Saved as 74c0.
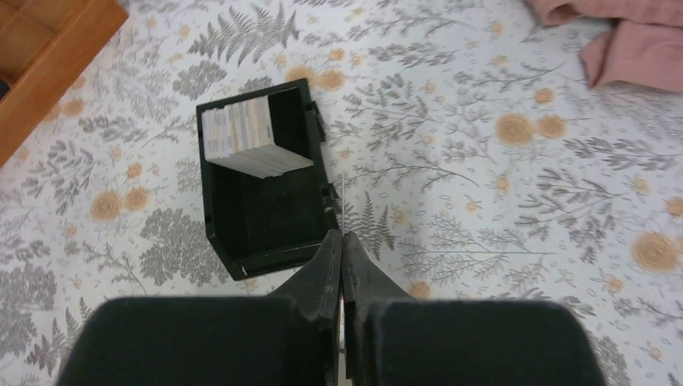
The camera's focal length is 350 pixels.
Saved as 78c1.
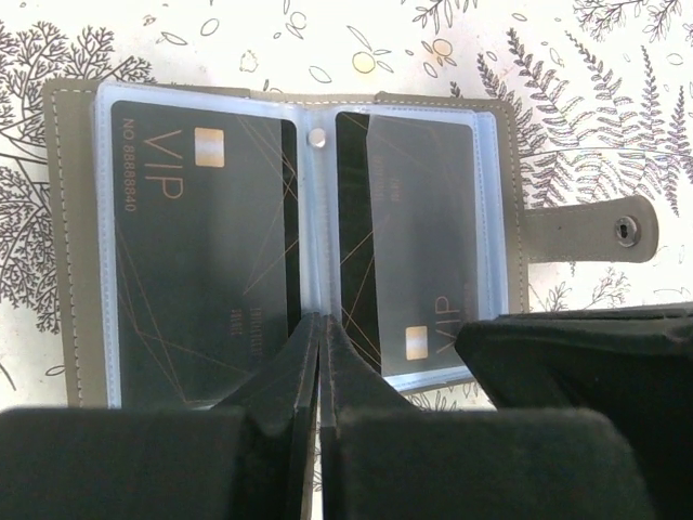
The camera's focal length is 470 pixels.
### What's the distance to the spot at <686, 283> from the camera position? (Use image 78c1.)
Around 21.5 cm.

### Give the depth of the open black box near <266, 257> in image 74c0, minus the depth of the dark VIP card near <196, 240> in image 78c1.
21.1 cm.

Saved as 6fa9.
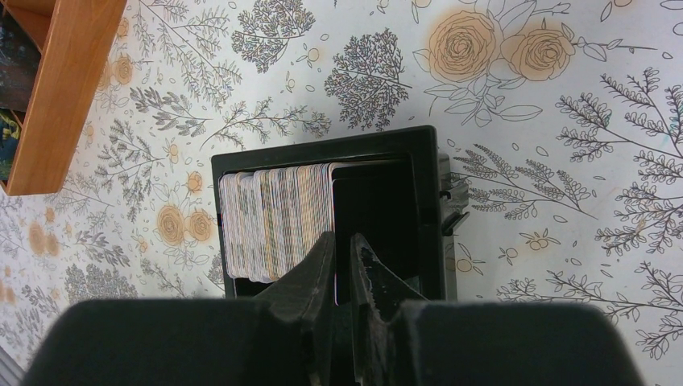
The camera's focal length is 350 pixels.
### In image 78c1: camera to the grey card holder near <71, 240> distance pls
Around 12.6 cm.

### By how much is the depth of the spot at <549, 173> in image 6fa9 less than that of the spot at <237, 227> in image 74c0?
18.3 cm.

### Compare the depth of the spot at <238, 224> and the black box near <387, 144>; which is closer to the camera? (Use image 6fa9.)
The black box near <387, 144>.

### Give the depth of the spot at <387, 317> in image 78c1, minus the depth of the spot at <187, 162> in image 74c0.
-27.4 cm.

